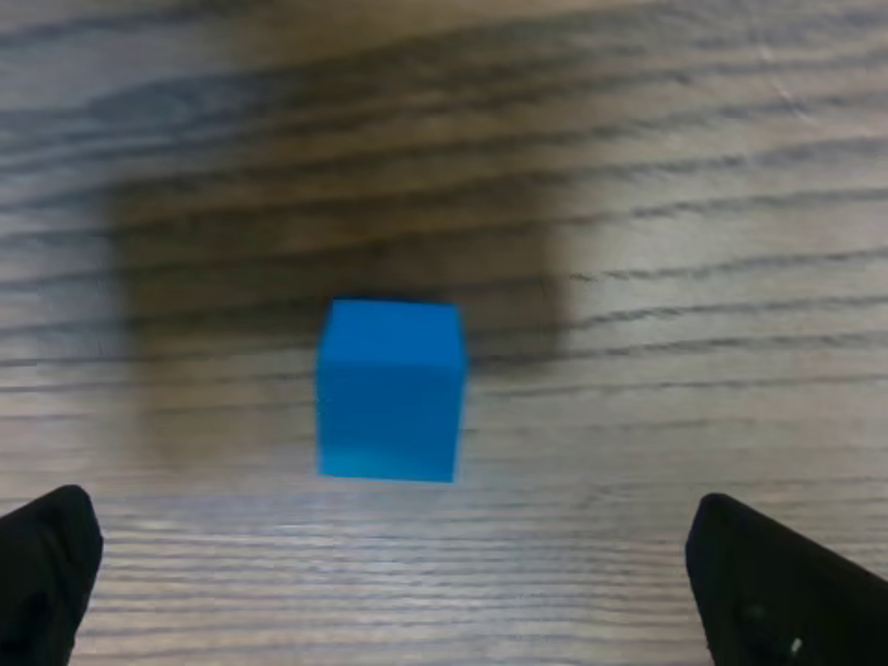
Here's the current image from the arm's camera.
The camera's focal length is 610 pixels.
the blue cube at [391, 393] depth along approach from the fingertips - 1.8 centimeters
